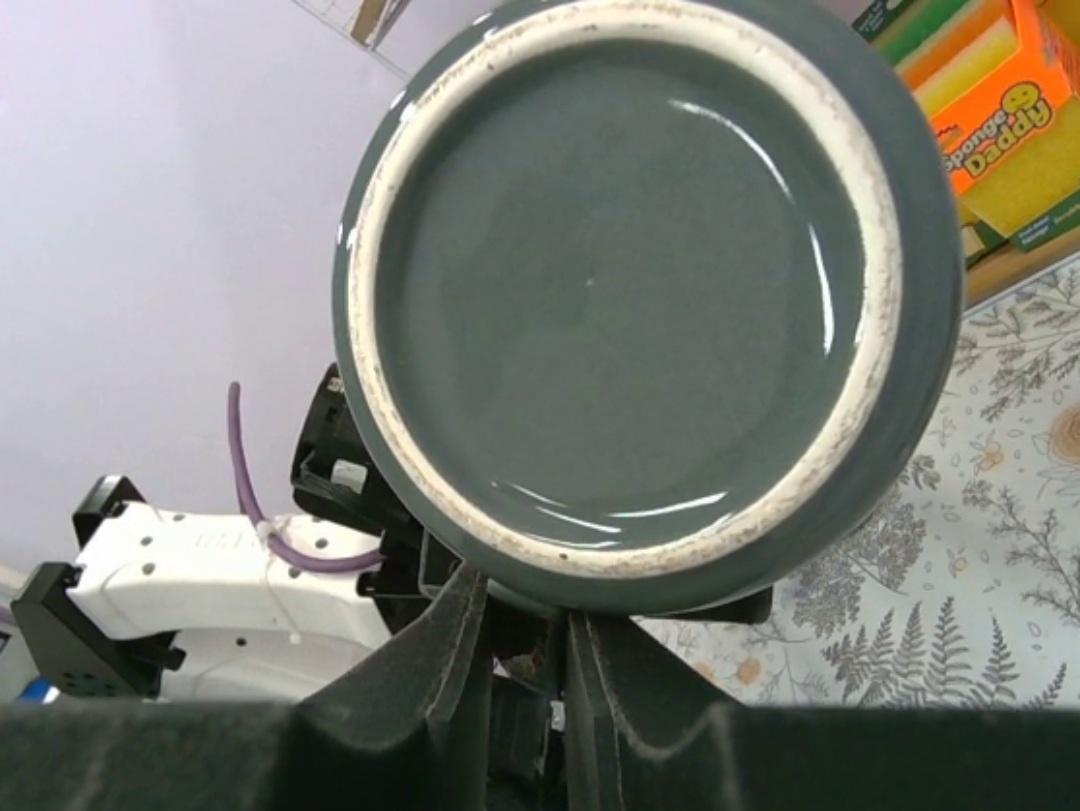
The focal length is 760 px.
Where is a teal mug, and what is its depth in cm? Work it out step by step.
Location: (649, 252)
Endpoints: (335, 307), (960, 307)
Size in the image = 960 − 335 = 625 px
Real size ≈ 7.4 cm
Distance = focal length × real size / size in the image = 760 × 7.4 / 625 = 9.0 cm
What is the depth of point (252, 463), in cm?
76.0
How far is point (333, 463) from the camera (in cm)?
30.4
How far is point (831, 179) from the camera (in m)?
0.081
